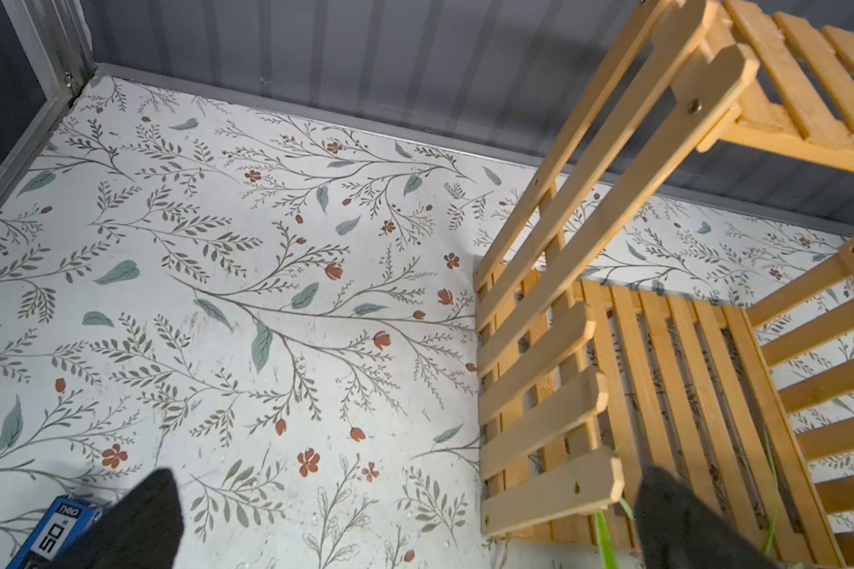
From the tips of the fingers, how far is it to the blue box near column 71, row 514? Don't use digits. Two hundred seventy-two millimetres.
